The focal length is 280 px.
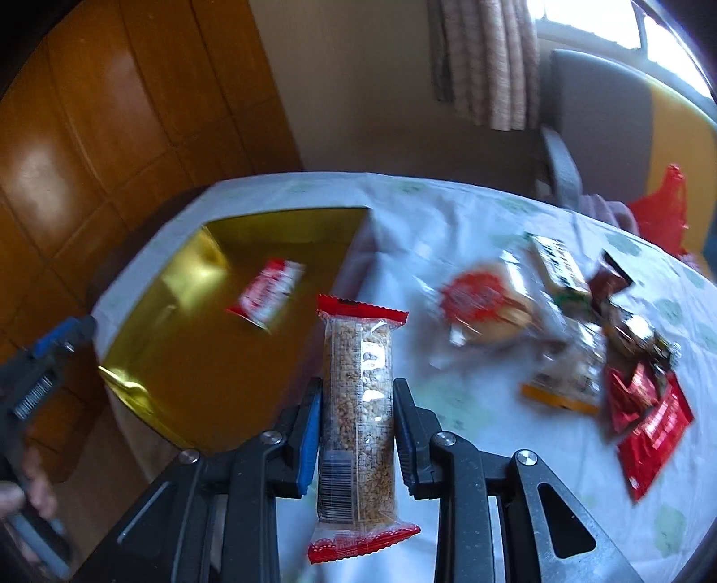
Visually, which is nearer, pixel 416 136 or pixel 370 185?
pixel 370 185

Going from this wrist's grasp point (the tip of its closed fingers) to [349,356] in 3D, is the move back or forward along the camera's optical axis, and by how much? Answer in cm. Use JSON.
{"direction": "back", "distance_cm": 2.1}

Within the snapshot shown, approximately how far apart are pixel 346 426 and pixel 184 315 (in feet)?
1.046

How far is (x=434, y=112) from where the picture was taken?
1.002 meters

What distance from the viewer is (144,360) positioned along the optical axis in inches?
11.00

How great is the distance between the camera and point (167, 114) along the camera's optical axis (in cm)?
79.2

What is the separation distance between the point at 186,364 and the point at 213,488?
0.828 feet

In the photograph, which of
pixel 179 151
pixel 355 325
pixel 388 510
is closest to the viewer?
pixel 388 510

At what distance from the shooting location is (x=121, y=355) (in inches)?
10.23

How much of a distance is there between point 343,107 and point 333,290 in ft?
4.894

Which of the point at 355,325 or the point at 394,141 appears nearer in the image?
the point at 355,325

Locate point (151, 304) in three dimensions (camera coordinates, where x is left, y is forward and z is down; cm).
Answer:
(28.3, 30.3, -1.2)

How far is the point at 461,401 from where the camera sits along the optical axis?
19.0cm

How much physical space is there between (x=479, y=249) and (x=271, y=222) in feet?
0.849

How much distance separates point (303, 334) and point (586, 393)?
252 mm

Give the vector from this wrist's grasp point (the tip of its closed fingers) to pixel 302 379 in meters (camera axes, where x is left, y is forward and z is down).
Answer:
(0.037, 0.047, 0.007)

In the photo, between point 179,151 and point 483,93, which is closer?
point 483,93

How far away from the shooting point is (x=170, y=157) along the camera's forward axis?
3.015 ft

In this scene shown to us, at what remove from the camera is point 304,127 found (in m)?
1.423

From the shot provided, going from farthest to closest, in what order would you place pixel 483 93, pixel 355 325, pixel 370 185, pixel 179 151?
pixel 179 151, pixel 483 93, pixel 370 185, pixel 355 325

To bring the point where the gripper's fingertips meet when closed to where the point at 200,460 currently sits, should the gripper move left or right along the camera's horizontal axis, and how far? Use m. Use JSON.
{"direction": "left", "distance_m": 0.047}

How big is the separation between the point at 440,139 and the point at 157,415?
143.7 cm

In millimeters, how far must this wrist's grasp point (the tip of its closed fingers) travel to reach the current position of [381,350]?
29

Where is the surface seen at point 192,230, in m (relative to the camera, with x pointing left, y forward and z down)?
(0.356, 0.504, -0.180)

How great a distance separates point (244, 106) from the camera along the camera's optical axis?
3.705 feet

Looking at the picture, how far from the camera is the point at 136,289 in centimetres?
42.1

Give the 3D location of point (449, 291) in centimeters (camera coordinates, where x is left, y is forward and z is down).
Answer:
(-7.3, 20.6, -1.7)
